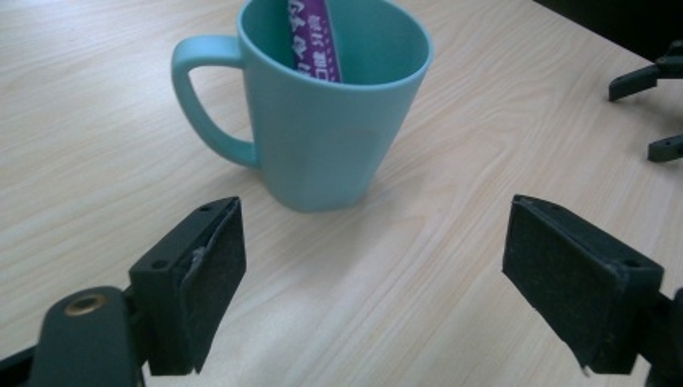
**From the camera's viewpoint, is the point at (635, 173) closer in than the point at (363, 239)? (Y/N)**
N

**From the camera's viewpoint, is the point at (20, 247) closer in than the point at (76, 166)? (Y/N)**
Y

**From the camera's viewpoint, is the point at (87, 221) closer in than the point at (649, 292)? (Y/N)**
N

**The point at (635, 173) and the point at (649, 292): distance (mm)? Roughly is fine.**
311 mm

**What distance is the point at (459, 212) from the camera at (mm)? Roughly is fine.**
About 238 mm.

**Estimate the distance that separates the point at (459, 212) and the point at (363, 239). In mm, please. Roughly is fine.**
About 74 mm apart.

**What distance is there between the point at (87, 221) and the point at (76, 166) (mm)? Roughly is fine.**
Just about 42 mm.

